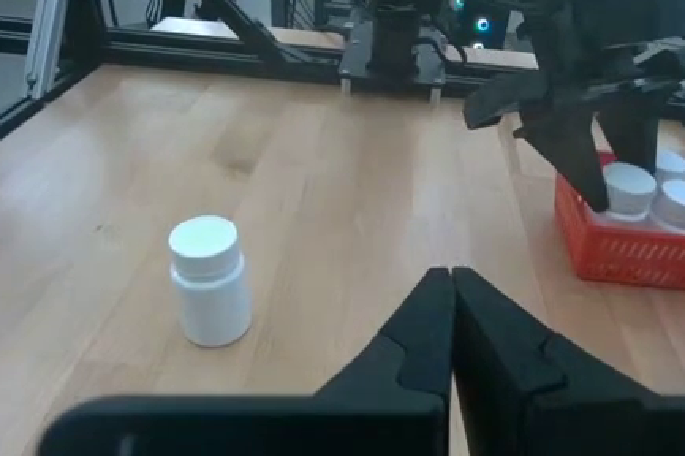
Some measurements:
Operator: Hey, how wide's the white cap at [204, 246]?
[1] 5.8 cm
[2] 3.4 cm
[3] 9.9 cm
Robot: 2
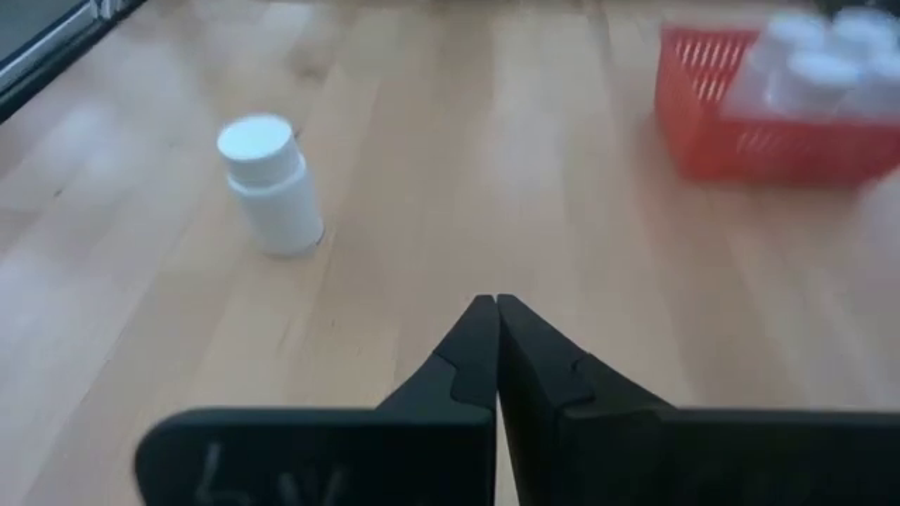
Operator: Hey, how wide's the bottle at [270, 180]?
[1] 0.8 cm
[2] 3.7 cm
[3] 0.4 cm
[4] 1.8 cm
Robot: 2
